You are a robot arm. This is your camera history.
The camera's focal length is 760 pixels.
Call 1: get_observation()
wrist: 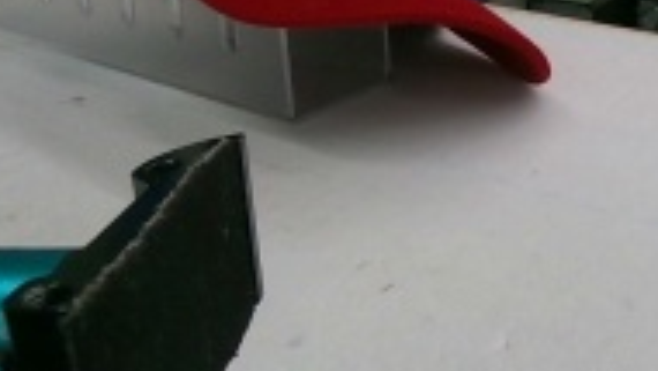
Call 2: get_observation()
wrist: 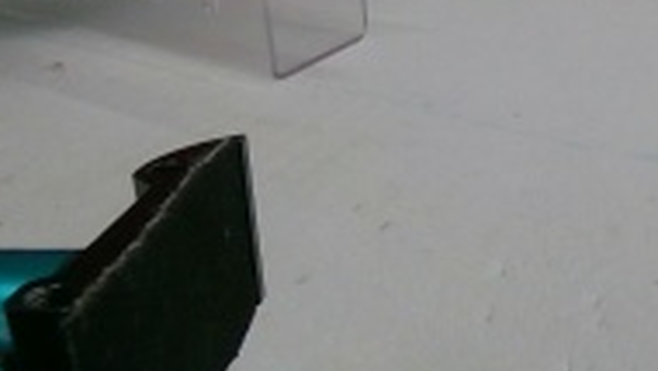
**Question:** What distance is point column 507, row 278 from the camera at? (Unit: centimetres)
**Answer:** 20.6 centimetres

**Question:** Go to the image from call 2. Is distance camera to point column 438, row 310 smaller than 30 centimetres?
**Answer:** yes

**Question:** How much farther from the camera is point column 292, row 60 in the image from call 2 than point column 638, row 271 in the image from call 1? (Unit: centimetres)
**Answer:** 13.7 centimetres

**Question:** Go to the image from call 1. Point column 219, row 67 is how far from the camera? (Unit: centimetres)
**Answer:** 36.0 centimetres

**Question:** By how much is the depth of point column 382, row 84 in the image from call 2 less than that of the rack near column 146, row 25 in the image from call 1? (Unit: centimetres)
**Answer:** 5.8 centimetres

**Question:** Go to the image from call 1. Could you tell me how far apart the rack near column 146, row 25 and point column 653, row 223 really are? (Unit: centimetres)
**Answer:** 26.2 centimetres

